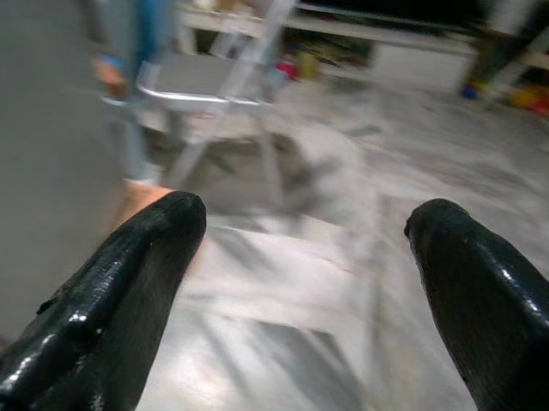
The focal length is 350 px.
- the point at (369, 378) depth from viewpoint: 791 mm.
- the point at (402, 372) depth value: 802 mm.
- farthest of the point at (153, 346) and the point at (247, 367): The point at (247, 367).
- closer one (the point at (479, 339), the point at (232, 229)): The point at (479, 339).
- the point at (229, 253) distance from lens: 1013 mm.
